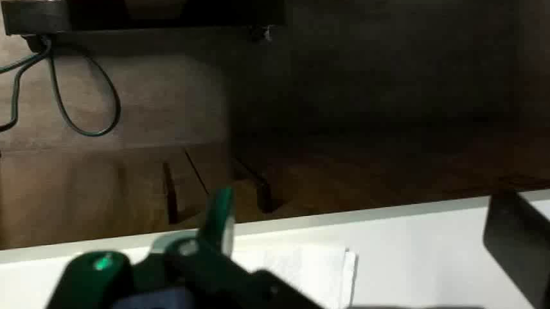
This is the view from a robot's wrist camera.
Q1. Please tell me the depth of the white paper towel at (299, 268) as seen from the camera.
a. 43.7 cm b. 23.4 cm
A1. a

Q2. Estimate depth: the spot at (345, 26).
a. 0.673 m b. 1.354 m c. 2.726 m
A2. b

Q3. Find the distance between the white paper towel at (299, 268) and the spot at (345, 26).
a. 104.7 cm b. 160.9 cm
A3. a

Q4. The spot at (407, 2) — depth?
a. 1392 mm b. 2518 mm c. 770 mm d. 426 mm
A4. a

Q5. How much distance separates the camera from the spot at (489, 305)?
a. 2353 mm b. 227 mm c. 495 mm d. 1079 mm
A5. c

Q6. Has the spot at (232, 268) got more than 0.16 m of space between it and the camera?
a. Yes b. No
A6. b

